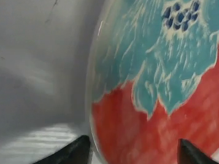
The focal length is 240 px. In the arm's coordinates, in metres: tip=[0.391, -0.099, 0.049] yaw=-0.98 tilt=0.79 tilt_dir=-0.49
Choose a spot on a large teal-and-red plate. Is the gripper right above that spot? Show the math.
Large teal-and-red plate: pixel (192, 70)
Where the gripper would land: (102, 120)
Error right in the image ≈ 0.083 m
Error up in the image ≈ 0.020 m
Image right, in the arm's axes = (cos(yaw), sin(yaw)) = (cos(-0.98), sin(-0.98)) = (0.557, -0.830)
Image up, in the arm's axes = (-sin(yaw), cos(yaw)) = (0.830, 0.557)
Move = error right × image right + error up × image up = 0.083 × (0.557, -0.830) + 0.020 × (0.830, 0.557) = (0.063, -0.058) m
New position = tip + move = (0.391, -0.099) + (0.063, -0.058) = (0.454, -0.157) m
Length of the move = √(0.063² + (-0.058)²) = 0.086 m
Lined up (within 0.02 m)? 0.086 ≥ 0.02, so no
